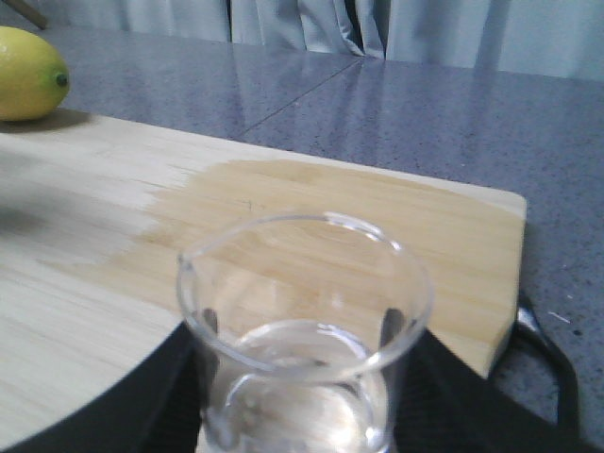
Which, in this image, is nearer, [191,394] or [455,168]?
[191,394]

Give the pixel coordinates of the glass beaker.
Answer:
(307,330)

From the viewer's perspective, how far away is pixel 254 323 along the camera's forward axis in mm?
129

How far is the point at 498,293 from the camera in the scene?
175mm

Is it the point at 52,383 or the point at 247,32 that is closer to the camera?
the point at 52,383

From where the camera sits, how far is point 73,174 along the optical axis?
0.265 metres

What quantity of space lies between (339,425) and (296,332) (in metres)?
0.042

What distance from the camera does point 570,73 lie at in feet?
1.655

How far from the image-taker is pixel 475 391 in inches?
3.09

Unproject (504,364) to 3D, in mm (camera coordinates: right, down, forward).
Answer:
(72, 54, 169)

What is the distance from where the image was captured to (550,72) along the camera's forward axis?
1.701ft

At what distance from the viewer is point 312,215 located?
7.85 inches

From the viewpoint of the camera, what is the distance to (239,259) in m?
0.124

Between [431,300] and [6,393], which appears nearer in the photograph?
[6,393]

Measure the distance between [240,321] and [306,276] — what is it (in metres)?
0.035

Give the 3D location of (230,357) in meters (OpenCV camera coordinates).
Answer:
(-0.014, 0.026, 0.085)

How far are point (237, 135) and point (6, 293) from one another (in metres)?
0.222

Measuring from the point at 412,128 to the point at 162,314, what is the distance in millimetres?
274
